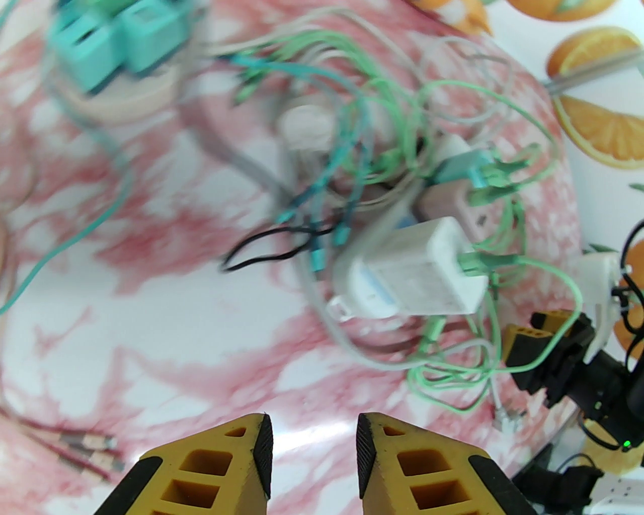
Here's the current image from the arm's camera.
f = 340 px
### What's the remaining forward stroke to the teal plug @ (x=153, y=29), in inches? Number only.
3.8

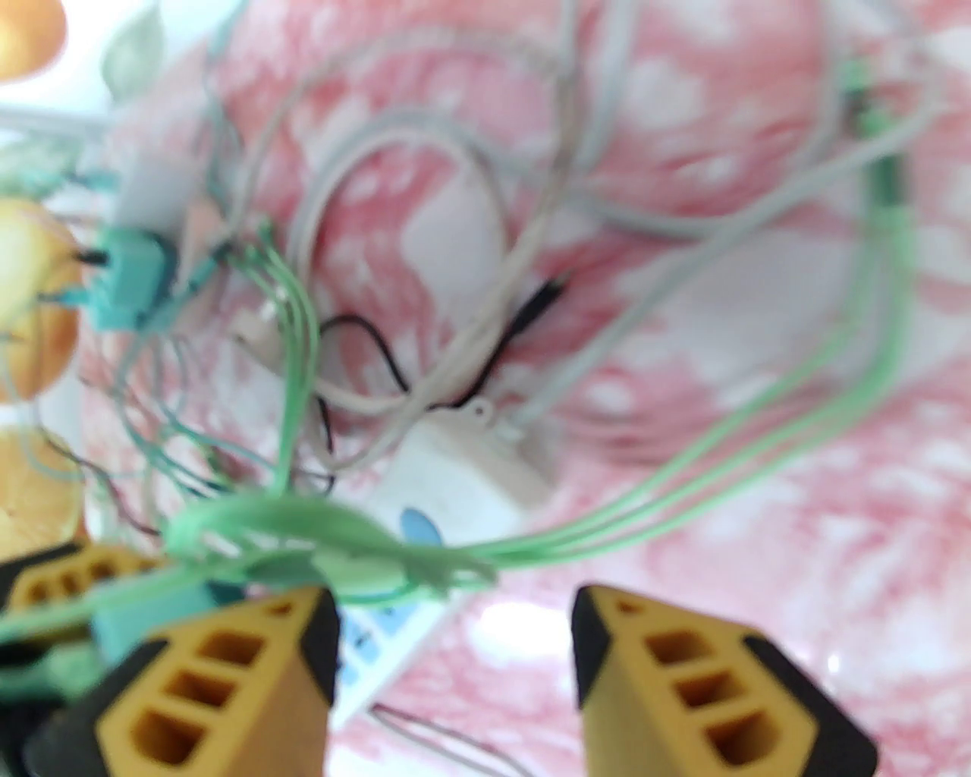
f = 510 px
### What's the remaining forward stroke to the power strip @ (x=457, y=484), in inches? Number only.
2.7

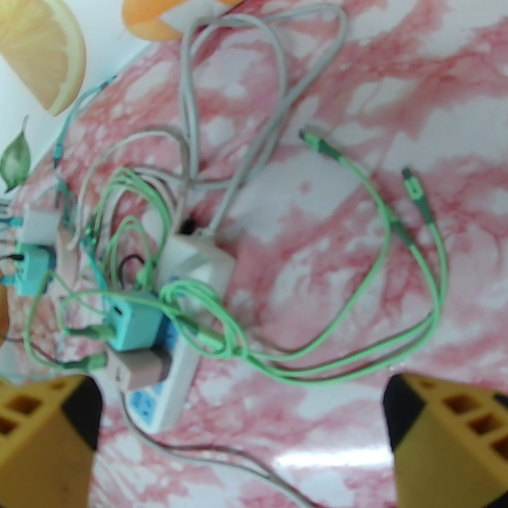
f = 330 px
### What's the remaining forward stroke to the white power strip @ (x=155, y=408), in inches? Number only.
4.0

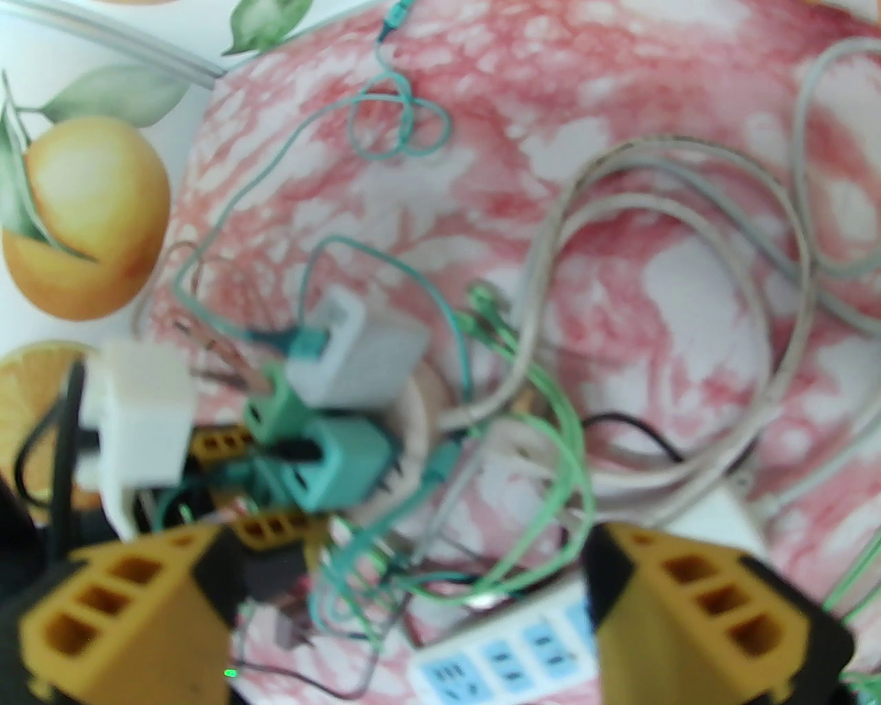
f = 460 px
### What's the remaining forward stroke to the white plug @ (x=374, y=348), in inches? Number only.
4.4

